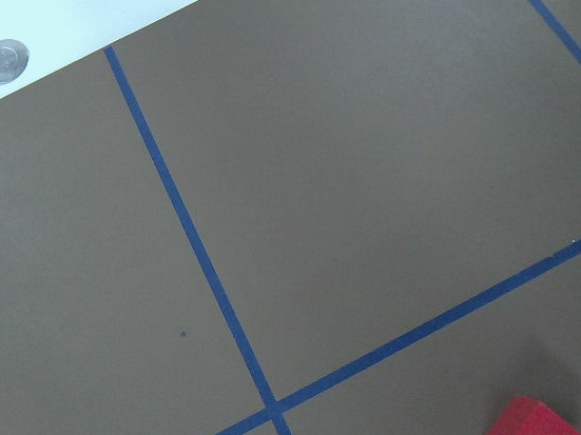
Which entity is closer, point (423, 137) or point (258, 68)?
point (423, 137)

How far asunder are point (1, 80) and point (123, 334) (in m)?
0.368

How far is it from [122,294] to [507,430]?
33.4cm

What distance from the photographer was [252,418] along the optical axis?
0.408 metres

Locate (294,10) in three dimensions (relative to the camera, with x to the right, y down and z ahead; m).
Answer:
(0.004, -0.216, 0.510)

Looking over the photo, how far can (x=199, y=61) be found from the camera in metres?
0.503

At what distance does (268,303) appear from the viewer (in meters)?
0.432

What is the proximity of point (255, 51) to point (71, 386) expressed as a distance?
0.363 metres

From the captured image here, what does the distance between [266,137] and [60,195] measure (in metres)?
0.210

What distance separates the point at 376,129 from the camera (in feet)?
1.533

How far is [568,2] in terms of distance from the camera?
0.486m

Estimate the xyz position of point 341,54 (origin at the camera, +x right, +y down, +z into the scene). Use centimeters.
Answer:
(5.1, -16.4, 49.1)

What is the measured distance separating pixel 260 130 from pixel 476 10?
247 mm

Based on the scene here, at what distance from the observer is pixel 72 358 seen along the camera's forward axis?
0.433 m

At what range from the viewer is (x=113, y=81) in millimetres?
505

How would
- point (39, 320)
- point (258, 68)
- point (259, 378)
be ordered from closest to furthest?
point (259, 378) → point (39, 320) → point (258, 68)

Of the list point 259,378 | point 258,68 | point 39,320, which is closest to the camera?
point 259,378

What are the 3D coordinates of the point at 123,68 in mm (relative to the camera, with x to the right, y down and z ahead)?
(-174, -156, 508)

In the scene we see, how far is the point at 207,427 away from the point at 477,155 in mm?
338

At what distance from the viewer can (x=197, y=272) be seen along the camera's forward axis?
1.459 ft

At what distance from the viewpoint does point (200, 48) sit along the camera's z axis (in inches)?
19.95

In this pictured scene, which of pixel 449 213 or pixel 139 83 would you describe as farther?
pixel 139 83

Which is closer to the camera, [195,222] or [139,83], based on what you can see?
[195,222]
